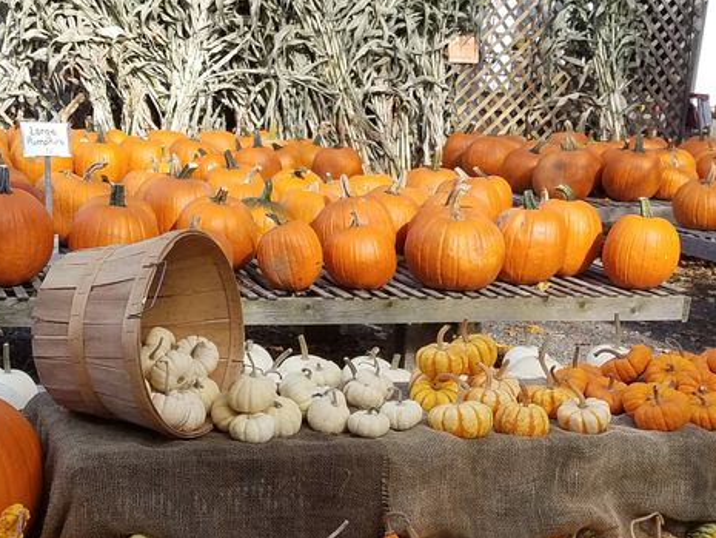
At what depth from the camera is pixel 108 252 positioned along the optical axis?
269 cm

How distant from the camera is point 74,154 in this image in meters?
6.68

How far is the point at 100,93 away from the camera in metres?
9.04

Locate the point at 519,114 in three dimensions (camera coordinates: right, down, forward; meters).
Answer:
(1.59, -1.52, 11.58)

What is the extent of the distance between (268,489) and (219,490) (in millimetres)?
129

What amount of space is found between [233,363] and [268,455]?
388 millimetres

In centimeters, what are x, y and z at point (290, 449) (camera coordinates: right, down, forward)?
(-17, 45, 268)

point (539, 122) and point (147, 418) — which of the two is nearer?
point (147, 418)

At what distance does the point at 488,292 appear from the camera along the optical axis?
5101 millimetres

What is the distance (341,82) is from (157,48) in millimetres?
1615

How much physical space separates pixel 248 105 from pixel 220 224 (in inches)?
200

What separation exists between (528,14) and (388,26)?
2071 millimetres

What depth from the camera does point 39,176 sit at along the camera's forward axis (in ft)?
20.1

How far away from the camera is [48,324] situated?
106 inches

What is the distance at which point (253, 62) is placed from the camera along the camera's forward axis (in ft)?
31.8

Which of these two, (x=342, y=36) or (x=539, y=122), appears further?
(x=539, y=122)

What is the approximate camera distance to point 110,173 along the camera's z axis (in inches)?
258

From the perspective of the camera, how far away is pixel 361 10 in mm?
9847

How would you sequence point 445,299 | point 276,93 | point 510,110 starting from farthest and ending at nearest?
point 510,110, point 276,93, point 445,299

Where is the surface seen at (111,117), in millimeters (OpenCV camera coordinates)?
(-2090, -1281, 9238)

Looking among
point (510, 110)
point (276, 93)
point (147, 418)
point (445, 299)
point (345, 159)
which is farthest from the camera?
point (510, 110)

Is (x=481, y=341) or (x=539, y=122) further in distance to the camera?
(x=539, y=122)

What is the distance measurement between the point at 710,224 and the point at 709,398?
390 centimetres
